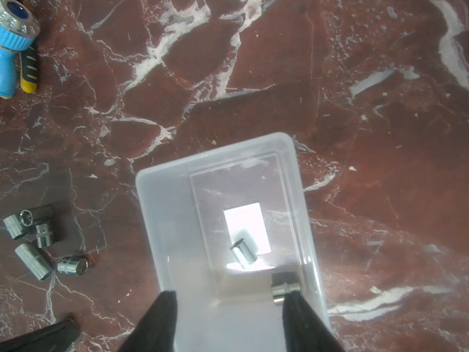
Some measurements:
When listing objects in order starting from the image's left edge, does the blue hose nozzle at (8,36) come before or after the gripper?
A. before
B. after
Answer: A
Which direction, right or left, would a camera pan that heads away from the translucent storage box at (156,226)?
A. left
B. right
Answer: B
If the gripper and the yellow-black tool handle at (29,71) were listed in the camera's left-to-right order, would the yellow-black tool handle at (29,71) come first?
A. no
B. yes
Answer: B
